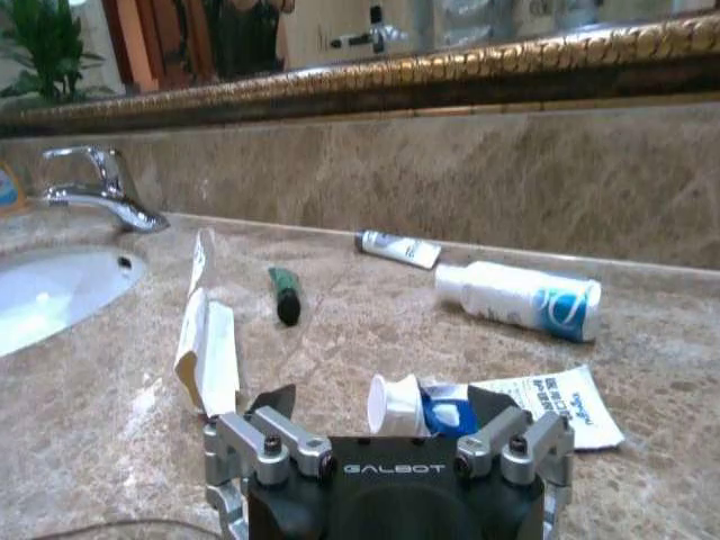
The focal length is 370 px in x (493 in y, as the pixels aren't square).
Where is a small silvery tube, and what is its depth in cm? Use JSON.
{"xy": [421, 253], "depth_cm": 44.3}
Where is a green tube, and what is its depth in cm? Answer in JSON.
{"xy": [286, 281], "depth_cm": 38.7}
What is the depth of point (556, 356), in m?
0.286
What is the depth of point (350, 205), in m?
0.530
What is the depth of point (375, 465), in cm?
11.8
